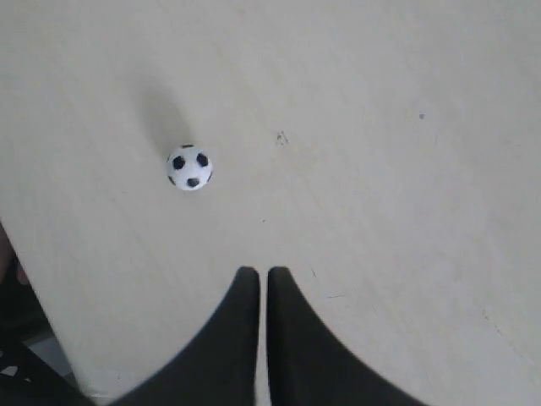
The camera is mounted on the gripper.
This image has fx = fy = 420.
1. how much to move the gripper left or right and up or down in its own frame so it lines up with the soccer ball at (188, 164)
left 2.4 in; down 1.2 in
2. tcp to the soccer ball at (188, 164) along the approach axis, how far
~8.7 in
